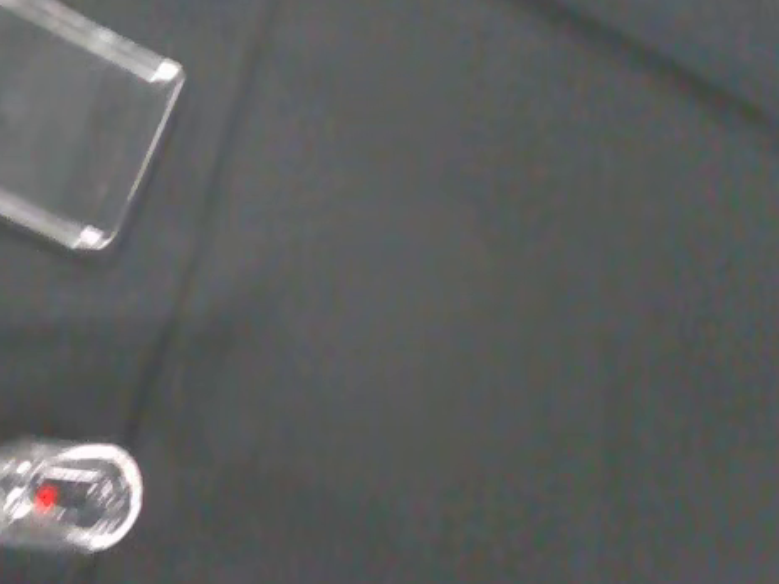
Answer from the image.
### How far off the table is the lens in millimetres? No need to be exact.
398 mm

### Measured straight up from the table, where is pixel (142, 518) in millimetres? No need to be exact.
0 mm

